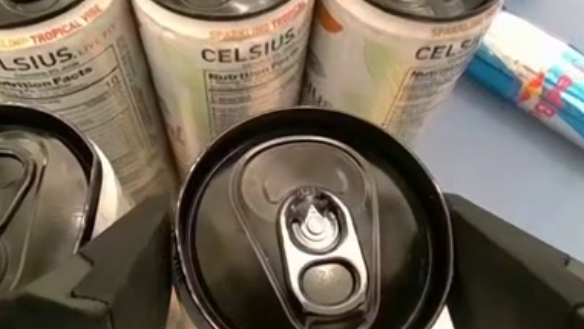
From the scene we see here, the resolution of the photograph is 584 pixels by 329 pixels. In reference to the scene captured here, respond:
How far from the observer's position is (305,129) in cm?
11.2

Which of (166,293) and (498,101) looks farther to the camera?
(498,101)

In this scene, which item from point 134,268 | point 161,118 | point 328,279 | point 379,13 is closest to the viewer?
point 134,268

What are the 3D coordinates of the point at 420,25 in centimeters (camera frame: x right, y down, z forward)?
(3.5, -3.8, 13.4)

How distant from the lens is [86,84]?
14.5 cm

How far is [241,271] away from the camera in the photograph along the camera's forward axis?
0.324 ft

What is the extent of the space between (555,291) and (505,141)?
0.979 feet

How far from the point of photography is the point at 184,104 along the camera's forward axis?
0.162 meters

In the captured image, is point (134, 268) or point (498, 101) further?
point (498, 101)

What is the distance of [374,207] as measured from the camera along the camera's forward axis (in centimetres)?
10.6

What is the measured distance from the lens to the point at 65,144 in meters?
0.102

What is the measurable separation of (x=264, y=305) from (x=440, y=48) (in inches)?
3.47

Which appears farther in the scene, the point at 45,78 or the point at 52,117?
the point at 45,78

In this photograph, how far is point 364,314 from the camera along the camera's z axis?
97 millimetres

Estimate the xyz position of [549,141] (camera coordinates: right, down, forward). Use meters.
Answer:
(0.176, -0.016, 0.348)

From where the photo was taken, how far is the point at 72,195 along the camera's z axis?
0.320 feet

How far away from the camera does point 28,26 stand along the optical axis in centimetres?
12.2

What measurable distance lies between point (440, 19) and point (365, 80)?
1.23 inches

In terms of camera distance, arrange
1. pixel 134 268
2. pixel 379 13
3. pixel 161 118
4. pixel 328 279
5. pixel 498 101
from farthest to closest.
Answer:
1. pixel 498 101
2. pixel 161 118
3. pixel 379 13
4. pixel 328 279
5. pixel 134 268

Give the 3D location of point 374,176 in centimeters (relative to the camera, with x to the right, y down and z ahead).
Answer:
(1.8, 0.3, 11.0)

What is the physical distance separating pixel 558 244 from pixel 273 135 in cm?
26.3

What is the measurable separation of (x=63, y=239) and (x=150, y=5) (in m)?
0.068
